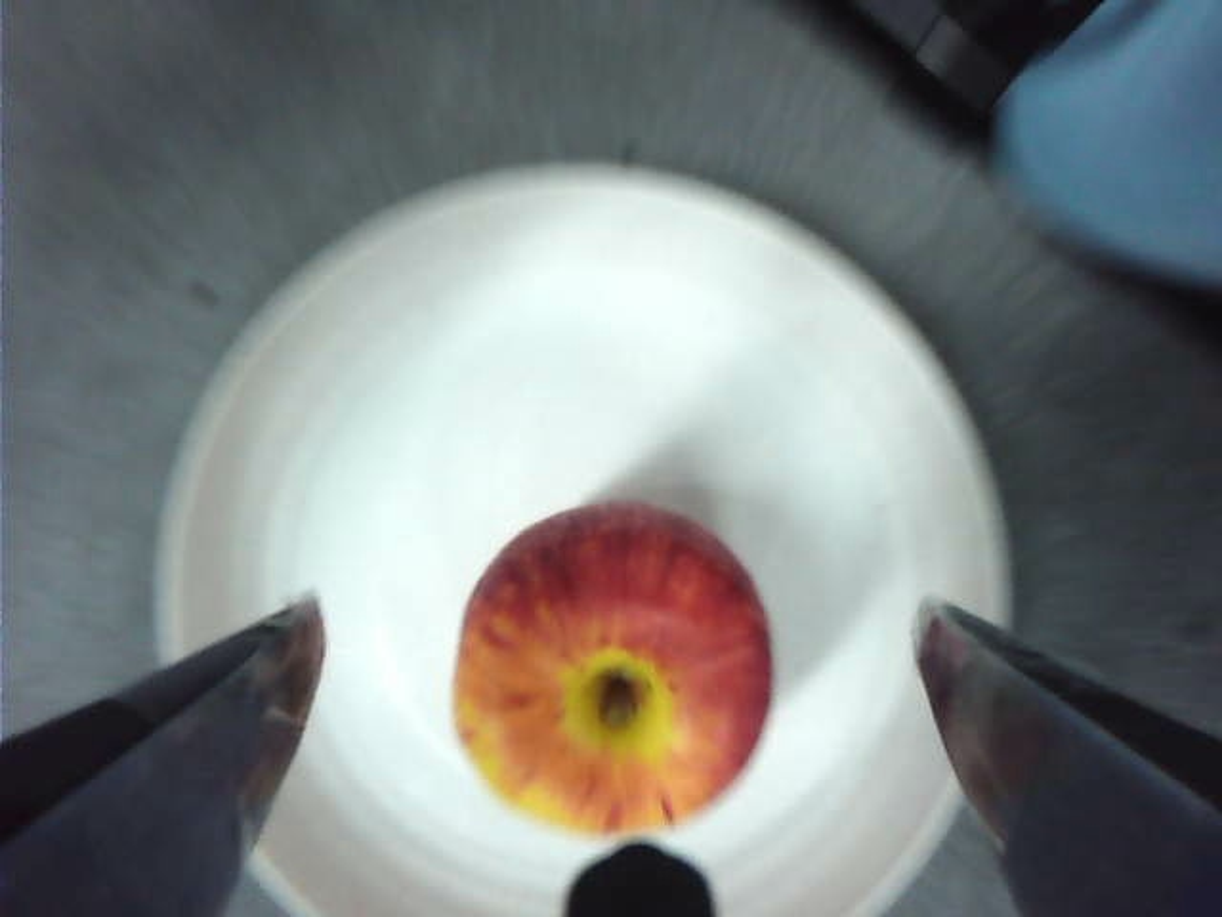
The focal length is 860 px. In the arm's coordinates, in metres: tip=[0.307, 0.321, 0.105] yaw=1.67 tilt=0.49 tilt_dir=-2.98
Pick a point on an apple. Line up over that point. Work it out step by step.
Apple: pixel (613, 677)
Spot straight below the gripper: (629, 612)
Offset right in the image ≈ -0.003 m
Offset up in the image ≈ -0.013 m
Image right, in the arm's axes = (cos(yaw), sin(yaw)) = (cos(1.67), sin(1.67)) = (-0.099, 0.995)
Image up, in the arm's axes = (-sin(yaw), cos(yaw)) = (-0.995, -0.099)
Move = offset right · image right + offset up · image up = -0.003 · (-0.099, 0.995) + (-0.013) · (-0.995, -0.099) = (0.013, -0.002) m
Target = tip + move = (0.307, 0.321) + (0.013, -0.002) = (0.320, 0.319) m
Distance to move = √(0.013² + (-0.002)²) = 0.013 m
Already lined up (within 0.02 m)? 0.013 < 0.02, so yes
